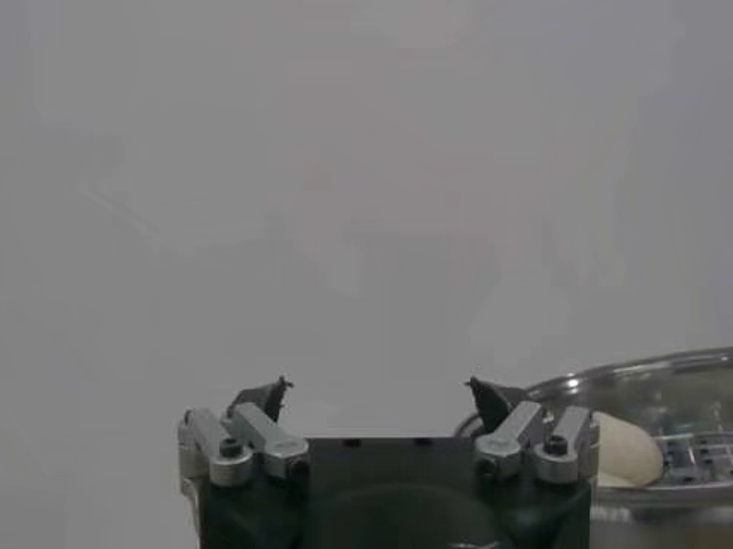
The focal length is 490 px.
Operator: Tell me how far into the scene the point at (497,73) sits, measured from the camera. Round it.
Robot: 0.68 m.
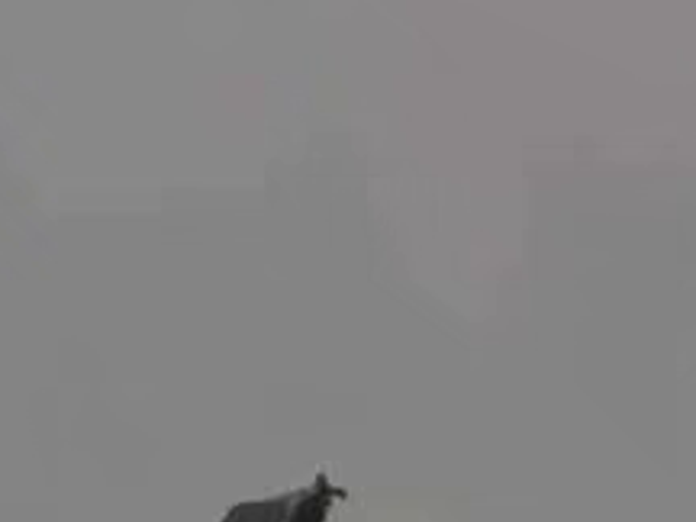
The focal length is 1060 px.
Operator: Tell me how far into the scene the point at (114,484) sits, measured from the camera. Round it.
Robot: 0.61 m.
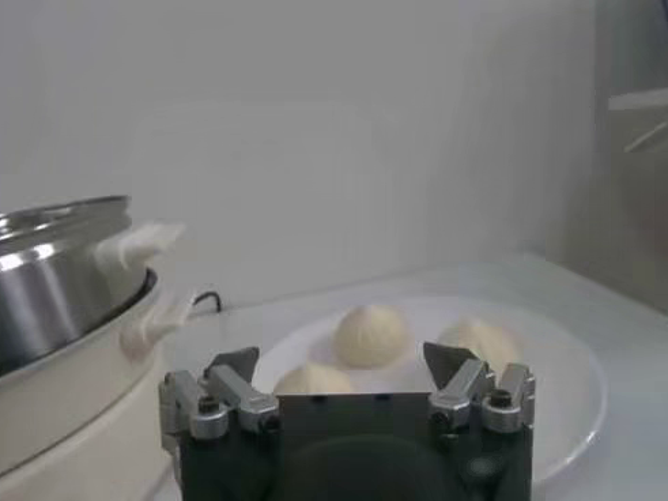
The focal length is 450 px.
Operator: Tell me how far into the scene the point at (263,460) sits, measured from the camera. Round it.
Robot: 0.13 m.
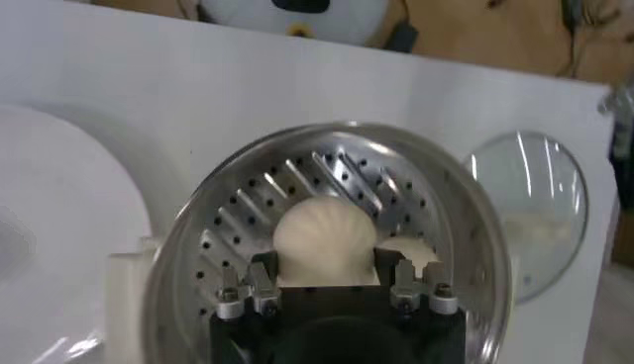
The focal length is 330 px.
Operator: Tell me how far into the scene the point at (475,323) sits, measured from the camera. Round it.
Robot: 0.31 m.
